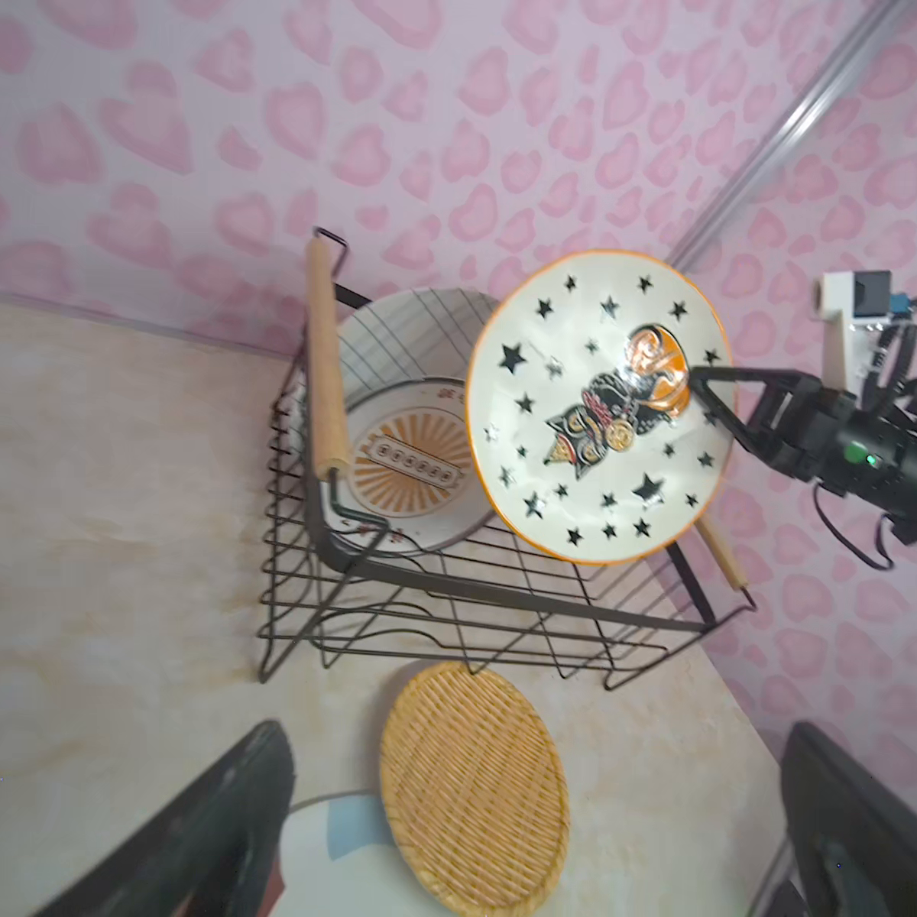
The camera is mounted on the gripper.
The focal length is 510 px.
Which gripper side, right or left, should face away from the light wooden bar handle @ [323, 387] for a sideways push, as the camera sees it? right
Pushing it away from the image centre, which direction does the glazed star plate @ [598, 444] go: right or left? right
